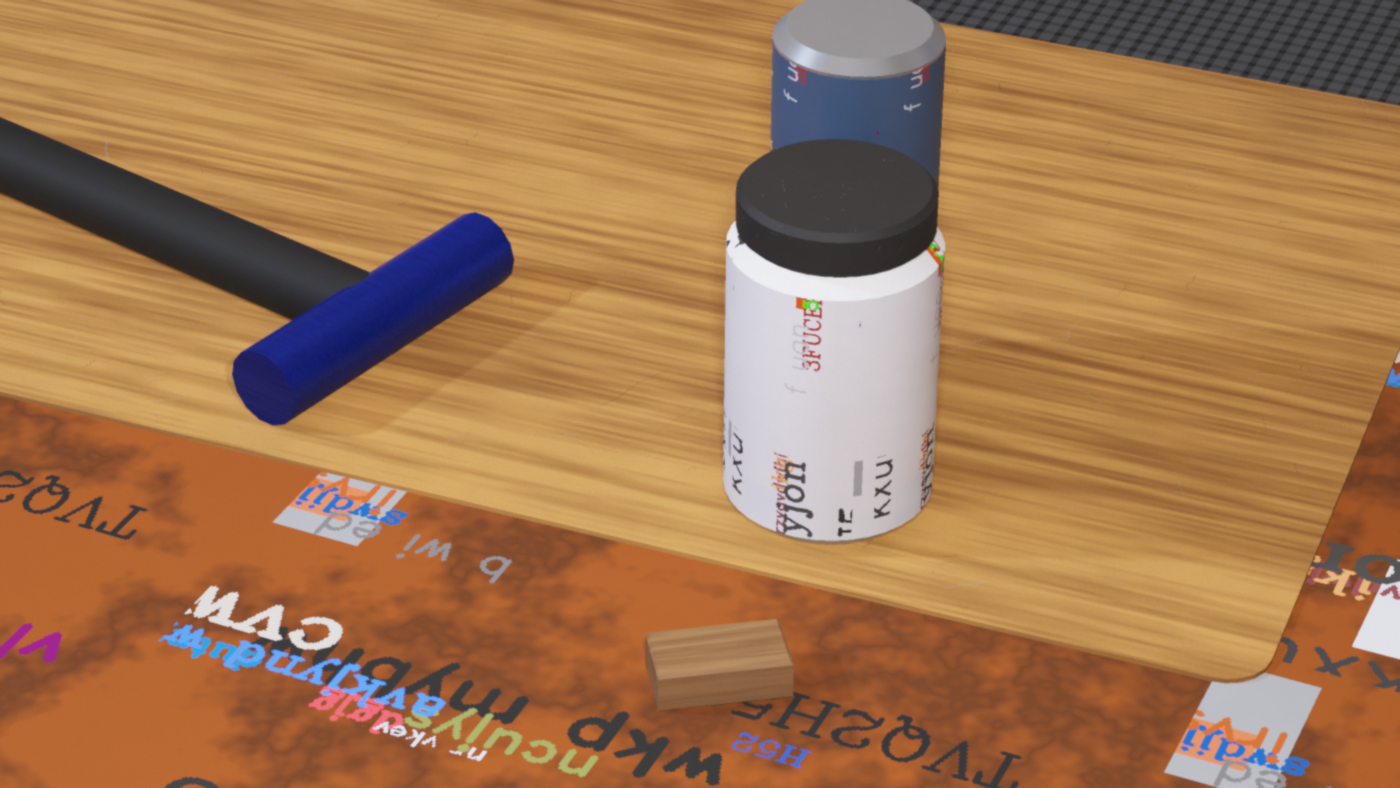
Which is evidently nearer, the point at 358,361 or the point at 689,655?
the point at 689,655

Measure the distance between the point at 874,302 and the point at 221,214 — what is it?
0.896ft

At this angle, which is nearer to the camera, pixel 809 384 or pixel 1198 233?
pixel 809 384

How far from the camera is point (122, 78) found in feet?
4.24

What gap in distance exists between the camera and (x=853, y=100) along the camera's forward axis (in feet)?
3.36

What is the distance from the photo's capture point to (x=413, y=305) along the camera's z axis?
1.12 meters

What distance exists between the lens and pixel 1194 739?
38.11 inches

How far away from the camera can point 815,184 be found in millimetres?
1004

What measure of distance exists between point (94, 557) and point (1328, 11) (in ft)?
6.35

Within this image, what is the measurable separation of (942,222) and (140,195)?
0.28 metres

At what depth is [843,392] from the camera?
3.297ft

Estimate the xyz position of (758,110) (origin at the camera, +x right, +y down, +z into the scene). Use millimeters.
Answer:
(22, -106, 1274)

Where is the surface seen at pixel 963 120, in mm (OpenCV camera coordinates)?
(98, -102, 1269)

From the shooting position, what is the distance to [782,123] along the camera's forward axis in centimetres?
104.5

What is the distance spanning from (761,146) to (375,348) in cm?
20.6

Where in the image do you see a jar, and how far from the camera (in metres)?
(832,340), 0.995 metres

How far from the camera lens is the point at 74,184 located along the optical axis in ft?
3.88
